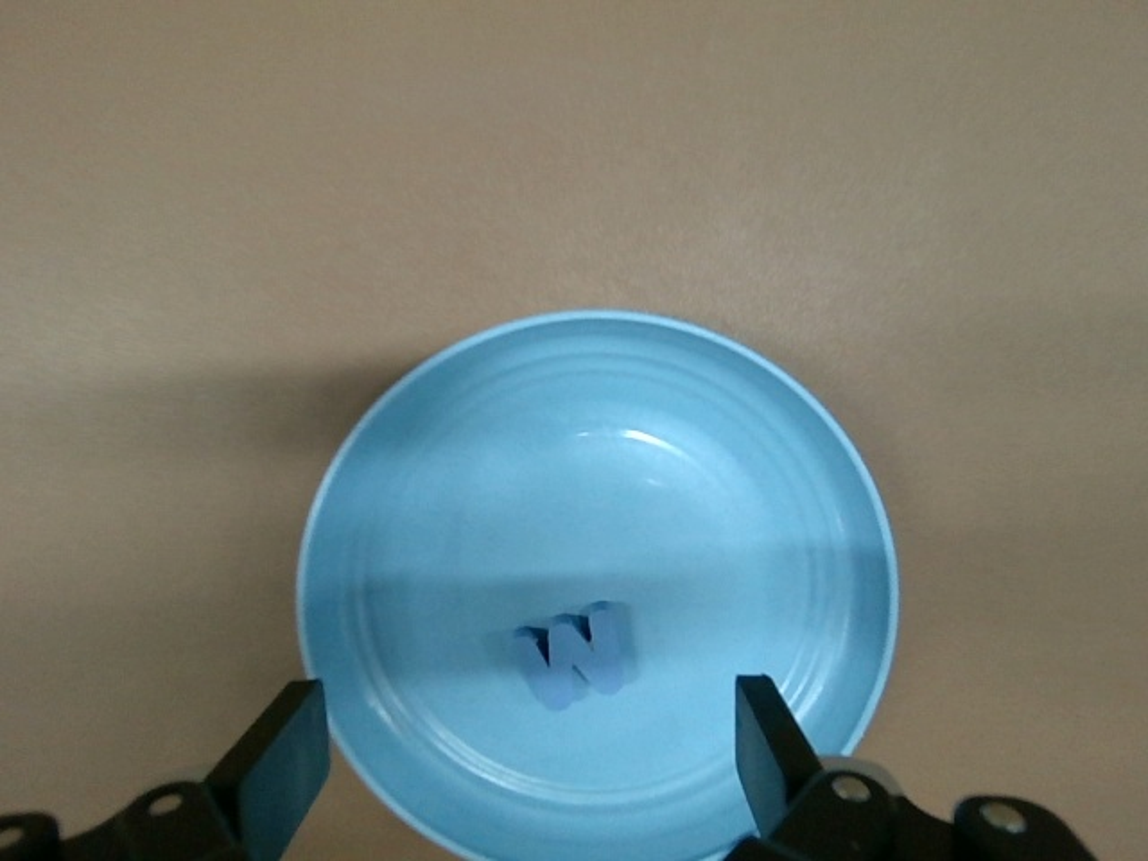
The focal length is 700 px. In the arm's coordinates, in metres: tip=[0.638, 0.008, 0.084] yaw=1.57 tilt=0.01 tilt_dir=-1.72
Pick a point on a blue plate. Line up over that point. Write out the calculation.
Blue plate: pixel (600, 515)
Where the gripper would land: (548, 576)
Gap right in the image ≈ 0.018 m
Gap up in the image ≈ 0.021 m
Image right, in the arm's axes = (cos(yaw), sin(yaw)) = (cos(1.57), sin(1.57)) = (0.001, 1.000)
Image up, in the arm's axes = (-sin(yaw), cos(yaw)) = (-1.000, 0.001)
Move = gap right * image right + gap up * image up = 0.018 * (0.001, 1.000) + 0.021 * (-1.000, 0.001) = (-0.021, 0.018) m
Target = tip + move = (0.638, 0.008) + (-0.021, 0.018) = (0.617, 0.026) m
Length of the move = sqrt((-0.021)^2 + 0.018^2) = 0.028 m
Lined up to begin with (within 0.02 m)? 0.028 >= 0.02, so no
